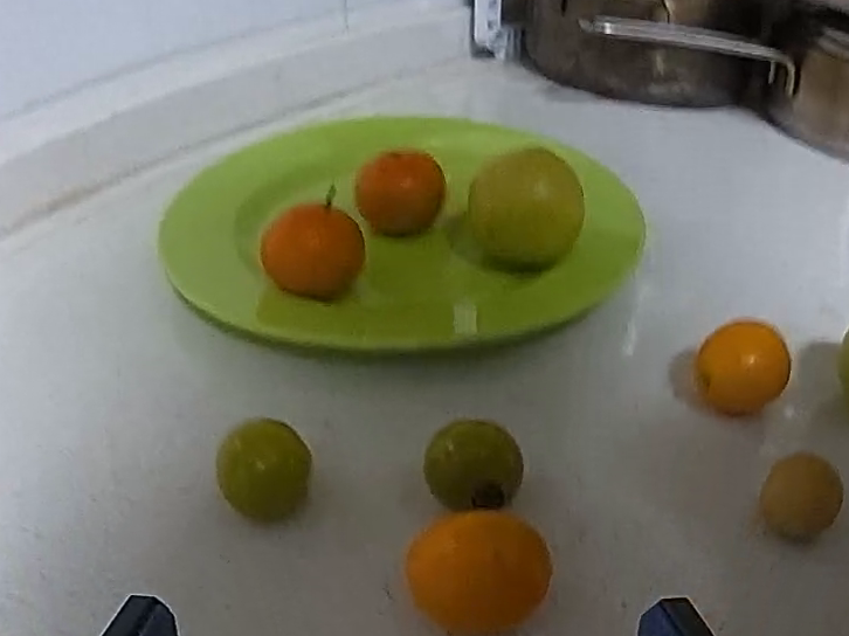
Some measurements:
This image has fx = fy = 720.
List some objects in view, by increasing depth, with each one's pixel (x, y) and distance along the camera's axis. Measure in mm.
1. orange fruit: [801, 495], 187 mm
2. small green lime: [469, 464], 198 mm
3. small green lime: [263, 467], 198 mm
4. orange fruit: [741, 367], 223 mm
5. orange fruit: [312, 250], 264 mm
6. green oval plate: [430, 291], 288 mm
7. orange fruit: [399, 192], 305 mm

